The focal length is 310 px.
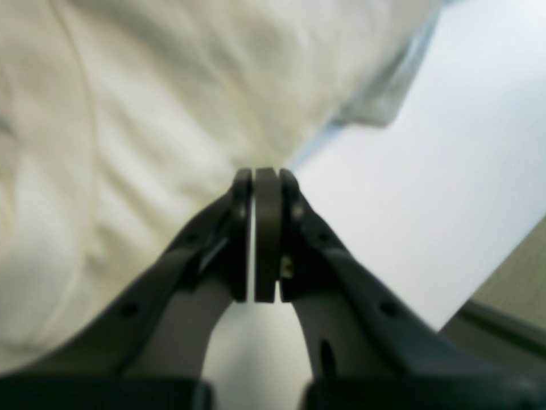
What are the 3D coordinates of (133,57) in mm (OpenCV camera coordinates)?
(-67, -70, 145)

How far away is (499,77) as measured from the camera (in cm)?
16.2

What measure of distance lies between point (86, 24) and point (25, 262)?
116 millimetres

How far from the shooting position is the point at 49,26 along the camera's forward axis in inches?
5.63

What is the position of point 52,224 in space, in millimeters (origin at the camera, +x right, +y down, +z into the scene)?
(-103, 9, 139)

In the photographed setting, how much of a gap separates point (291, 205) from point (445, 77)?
0.122 metres

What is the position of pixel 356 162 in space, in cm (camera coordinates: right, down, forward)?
(4.1, -2.1, 15.6)

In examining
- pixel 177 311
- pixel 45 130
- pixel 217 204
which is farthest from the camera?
pixel 45 130

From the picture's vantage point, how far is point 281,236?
0.309 ft

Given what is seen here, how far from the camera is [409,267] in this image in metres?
0.158

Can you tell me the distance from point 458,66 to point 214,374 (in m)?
0.195

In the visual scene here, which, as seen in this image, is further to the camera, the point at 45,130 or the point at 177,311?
the point at 45,130

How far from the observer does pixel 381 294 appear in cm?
6.6

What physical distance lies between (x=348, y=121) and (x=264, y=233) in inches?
3.58

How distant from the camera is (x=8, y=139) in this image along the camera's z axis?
0.139 metres

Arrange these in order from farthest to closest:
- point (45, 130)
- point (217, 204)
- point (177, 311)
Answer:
1. point (45, 130)
2. point (217, 204)
3. point (177, 311)

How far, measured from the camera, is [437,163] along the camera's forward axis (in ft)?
0.525

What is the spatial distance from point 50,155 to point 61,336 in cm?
8.5

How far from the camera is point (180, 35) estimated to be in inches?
5.64

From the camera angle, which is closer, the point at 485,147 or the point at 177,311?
the point at 177,311

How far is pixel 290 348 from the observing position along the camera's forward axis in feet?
0.495

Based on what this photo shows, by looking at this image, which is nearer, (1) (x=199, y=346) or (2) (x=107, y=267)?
(1) (x=199, y=346)
